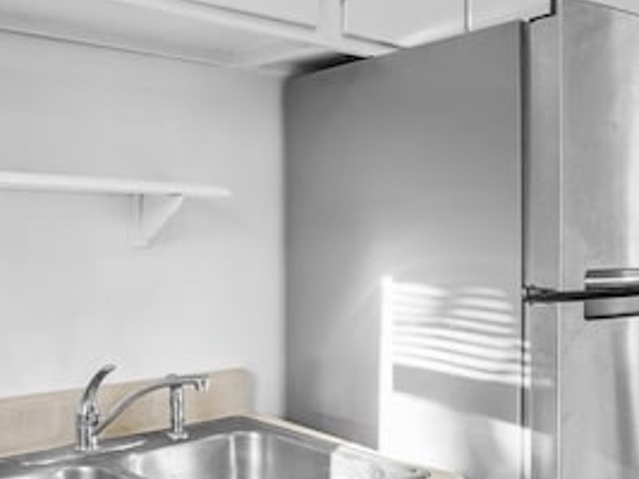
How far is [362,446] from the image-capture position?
180 cm

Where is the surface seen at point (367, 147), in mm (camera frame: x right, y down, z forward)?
(104, -219, 1806)

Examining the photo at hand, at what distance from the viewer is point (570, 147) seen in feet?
4.95

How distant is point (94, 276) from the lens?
168 centimetres

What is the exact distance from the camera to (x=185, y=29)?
1.59m

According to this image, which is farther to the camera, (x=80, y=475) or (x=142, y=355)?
(x=142, y=355)

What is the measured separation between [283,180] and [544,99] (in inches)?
31.0

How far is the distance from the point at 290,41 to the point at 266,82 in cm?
36

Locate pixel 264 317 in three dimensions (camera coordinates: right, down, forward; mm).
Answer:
(-157, 210, 2033)

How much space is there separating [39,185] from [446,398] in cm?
95

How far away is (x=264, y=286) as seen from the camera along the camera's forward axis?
2.03 meters

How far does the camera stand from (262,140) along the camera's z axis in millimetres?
2029

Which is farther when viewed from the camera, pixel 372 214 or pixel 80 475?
pixel 372 214

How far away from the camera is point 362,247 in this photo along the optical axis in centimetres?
183

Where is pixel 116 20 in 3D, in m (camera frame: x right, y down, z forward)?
(-0.42, -0.45, 1.50)

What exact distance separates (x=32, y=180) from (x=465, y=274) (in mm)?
888

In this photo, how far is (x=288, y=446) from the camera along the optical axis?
5.71 ft

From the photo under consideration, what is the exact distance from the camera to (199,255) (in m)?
1.89

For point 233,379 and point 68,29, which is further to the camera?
point 233,379

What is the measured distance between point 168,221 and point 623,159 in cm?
101

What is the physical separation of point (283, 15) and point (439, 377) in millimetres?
838
